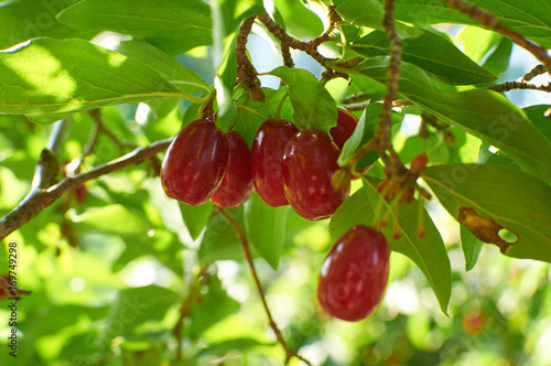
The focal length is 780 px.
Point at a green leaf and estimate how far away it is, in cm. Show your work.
Pixel: (428, 56)
Edges: (362, 38), (495, 78)
Apparent span = sqrt((495 - 362)**2 + (78 - 38)**2) = 139 px
Actual span ~ 2.8 cm
Distance = focal length * actual span / apparent span = 780 * 2.8 / 139 = 15.7 cm
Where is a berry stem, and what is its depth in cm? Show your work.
Pixel: (315, 104)
Edges: (308, 129), (324, 77)
Apparent span = sqrt((324 - 308)**2 + (129 - 77)**2) = 54 px
Actual span ~ 1.1 cm
Distance = focal length * actual span / apparent span = 780 * 1.1 / 54 = 15.9 cm
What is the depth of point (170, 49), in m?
0.187
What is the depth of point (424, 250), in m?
0.158
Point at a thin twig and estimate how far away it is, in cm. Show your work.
Pixel: (294, 41)
Edges: (258, 18), (327, 58)
Apparent span = sqrt((327 - 258)**2 + (58 - 18)**2) = 80 px
Actual span ~ 1.7 cm
Distance = focal length * actual span / apparent span = 780 * 1.7 / 80 = 16.6 cm
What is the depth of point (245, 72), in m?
0.166
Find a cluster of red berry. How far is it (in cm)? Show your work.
Pixel: (284, 185)
Edges: (190, 124), (386, 273)
Apparent span = sqrt((386 - 190)**2 + (273 - 124)**2) = 246 px
Actual span ~ 4.8 cm
Distance = focal length * actual span / apparent span = 780 * 4.8 / 246 = 15.2 cm
